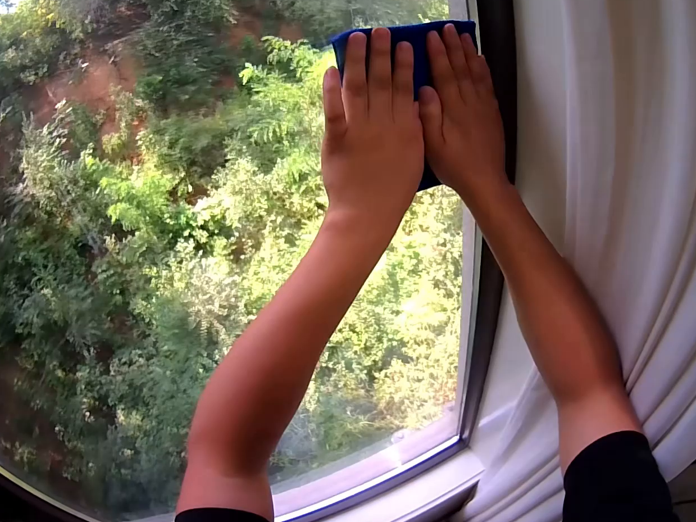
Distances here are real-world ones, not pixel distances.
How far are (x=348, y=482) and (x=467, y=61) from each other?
1089 mm

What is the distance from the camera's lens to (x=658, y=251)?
187 mm

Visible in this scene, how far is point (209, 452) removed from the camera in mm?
251

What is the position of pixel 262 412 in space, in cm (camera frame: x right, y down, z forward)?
(-7.1, 12.4, 25.8)

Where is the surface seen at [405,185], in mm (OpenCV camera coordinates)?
(50, -66, 296)

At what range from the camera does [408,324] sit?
5.009m

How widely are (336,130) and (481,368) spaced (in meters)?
0.548

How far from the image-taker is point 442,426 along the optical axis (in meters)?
0.995

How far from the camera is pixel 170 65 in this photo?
7.228 m

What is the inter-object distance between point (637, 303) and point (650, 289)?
0.096 ft

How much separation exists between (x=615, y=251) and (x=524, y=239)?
9.3 centimetres

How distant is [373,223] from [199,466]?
0.267 metres

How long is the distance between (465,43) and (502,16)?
2.12 inches

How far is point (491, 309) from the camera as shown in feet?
1.693

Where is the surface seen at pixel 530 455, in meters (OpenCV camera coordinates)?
(0.337, 0.374, 0.513)

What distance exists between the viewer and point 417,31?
258mm

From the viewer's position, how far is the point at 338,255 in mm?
277

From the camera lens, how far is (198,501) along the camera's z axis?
0.723 feet
